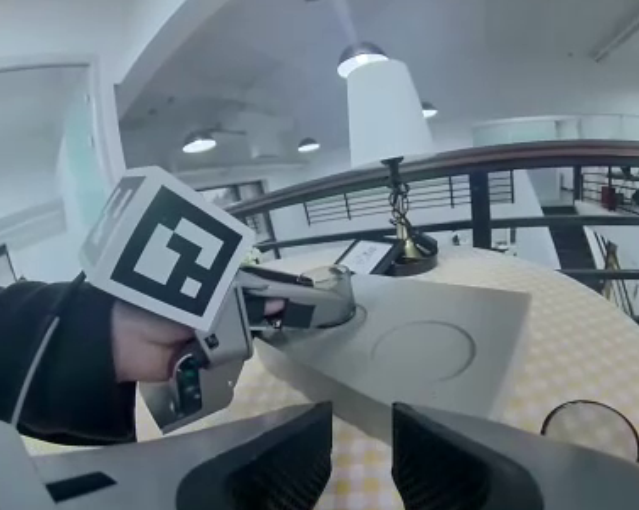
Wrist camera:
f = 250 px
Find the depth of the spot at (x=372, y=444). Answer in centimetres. 15.2 centimetres
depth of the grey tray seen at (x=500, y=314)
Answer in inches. 7.2 inches
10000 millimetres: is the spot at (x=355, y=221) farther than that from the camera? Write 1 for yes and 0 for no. 0
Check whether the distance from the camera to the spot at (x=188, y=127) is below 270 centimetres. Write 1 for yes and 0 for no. 0
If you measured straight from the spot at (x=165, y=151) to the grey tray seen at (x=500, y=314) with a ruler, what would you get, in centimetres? 519.3 centimetres
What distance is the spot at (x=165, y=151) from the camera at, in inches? 162.5 inches
